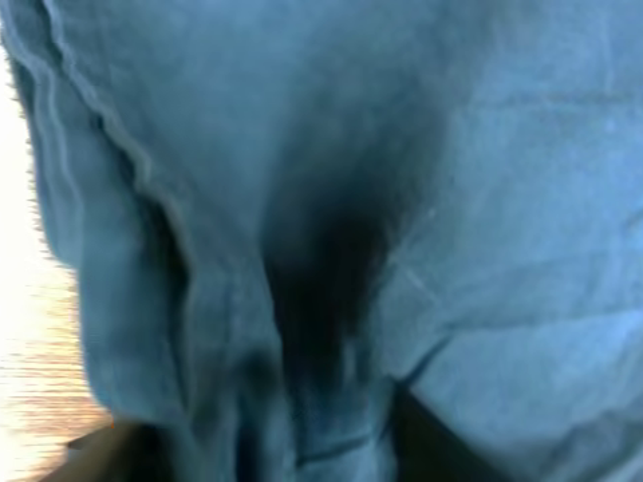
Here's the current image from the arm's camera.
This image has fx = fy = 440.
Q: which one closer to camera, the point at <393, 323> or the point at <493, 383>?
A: Going with the point at <393, 323>.
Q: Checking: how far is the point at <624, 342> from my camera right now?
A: I'd estimate 0.195 meters.
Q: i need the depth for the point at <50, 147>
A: Depth: 0.102 meters.
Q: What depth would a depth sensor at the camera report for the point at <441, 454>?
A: Around 0.063 meters.
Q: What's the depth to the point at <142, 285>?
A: 0.119 meters or so.
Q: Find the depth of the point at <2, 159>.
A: Roughly 0.101 meters.
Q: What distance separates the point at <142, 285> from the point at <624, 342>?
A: Estimated: 0.197 meters.
